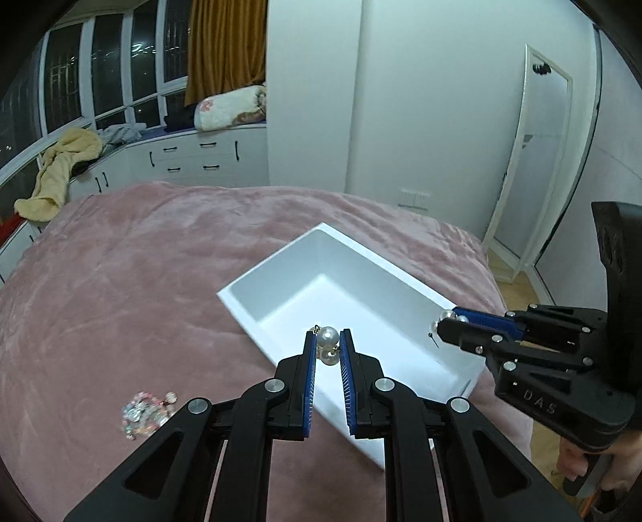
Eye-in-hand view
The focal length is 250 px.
### What depth would a depth sensor at the camera report for pixel (280, 326)? Measure in cm.
about 36.2 cm

### Need to know the nearer one: pixel (337, 212) or pixel (271, 95).
pixel (337, 212)

### In this image, which is closer: pixel (179, 107) or pixel (382, 405)?
pixel (382, 405)

